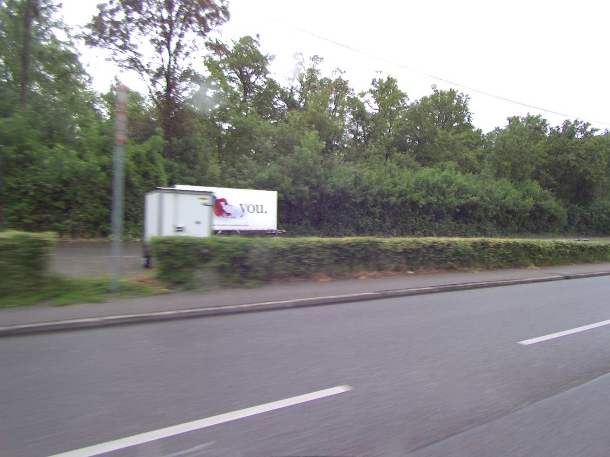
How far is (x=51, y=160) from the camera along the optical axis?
16008 mm

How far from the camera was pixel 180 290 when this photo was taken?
715 cm

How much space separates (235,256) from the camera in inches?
320

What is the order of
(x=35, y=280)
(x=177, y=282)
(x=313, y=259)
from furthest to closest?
(x=313, y=259) > (x=177, y=282) > (x=35, y=280)

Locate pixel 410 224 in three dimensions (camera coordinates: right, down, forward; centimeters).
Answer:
(984, -30, 3462)

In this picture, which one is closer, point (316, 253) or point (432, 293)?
point (432, 293)

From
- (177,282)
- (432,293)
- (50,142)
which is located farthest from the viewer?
(50,142)

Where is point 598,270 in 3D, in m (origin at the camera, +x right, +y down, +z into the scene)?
(10.82, 1.48, 13.54)

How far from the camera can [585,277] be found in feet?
39.1

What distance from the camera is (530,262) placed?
538 inches

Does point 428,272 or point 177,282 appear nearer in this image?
point 177,282

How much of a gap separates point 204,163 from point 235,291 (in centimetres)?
1821

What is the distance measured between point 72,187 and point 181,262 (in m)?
12.4

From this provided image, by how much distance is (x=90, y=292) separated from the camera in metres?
6.45

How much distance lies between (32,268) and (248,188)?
16.5 meters

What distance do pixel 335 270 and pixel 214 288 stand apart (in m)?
3.19

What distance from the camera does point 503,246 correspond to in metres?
13.0

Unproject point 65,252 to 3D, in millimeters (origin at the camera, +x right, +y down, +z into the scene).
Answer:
(-7768, 758, 12385)

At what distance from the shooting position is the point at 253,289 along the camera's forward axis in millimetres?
7489

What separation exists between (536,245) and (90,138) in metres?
19.4

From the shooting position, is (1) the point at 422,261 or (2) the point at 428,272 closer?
(2) the point at 428,272

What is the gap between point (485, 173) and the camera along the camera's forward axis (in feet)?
130

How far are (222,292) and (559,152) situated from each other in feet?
206
